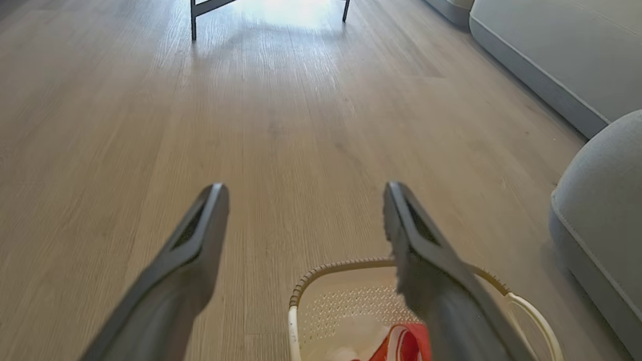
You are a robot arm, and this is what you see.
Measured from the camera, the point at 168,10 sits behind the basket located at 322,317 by 96 centimetres.
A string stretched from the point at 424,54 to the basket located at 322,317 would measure 128 centimetres.
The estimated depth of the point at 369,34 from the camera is 162 centimetres.
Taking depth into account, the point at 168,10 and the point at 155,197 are 105 centimetres apart.
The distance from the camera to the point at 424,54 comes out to 154 centimetres.
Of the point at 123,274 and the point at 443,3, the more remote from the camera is the point at 443,3.
